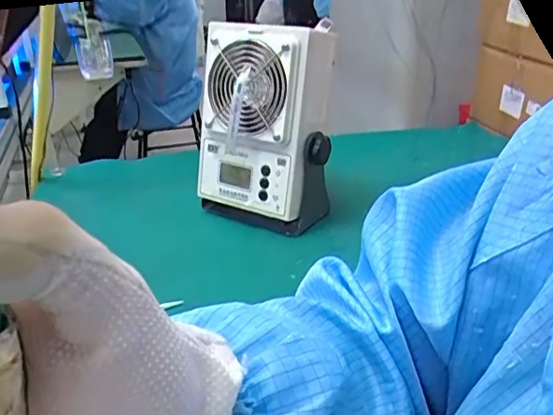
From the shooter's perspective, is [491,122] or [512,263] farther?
[491,122]

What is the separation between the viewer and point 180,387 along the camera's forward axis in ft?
0.491

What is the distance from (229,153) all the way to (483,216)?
0.455 m

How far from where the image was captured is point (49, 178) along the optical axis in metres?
0.865

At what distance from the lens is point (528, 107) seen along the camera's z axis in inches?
65.11

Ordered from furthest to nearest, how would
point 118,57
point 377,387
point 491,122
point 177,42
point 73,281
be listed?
point 177,42, point 491,122, point 118,57, point 377,387, point 73,281

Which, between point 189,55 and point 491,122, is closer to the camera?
point 491,122

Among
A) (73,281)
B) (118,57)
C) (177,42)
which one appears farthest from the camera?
(177,42)

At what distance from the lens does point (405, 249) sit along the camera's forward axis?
290mm

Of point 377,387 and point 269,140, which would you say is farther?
point 269,140

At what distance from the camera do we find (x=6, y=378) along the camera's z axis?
0.377 feet

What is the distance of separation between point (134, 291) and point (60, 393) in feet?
0.100

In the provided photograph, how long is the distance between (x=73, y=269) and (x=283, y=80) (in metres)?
0.558

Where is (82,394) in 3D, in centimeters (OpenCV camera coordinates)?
(-4.8, 4.6, 13.4)

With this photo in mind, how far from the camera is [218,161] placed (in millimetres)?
724

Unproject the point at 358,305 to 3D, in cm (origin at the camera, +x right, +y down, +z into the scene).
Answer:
(4.7, 5.6, 31.2)

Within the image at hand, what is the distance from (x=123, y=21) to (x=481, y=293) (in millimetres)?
1765

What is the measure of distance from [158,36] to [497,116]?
1.361m

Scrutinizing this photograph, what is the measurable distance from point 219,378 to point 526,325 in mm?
148

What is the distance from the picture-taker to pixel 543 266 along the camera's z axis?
25.1 cm

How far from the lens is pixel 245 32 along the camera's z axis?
2.204 ft

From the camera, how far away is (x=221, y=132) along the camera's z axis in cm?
69.1

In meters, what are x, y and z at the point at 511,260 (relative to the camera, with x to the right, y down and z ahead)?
(0.112, 0.025, 0.260)
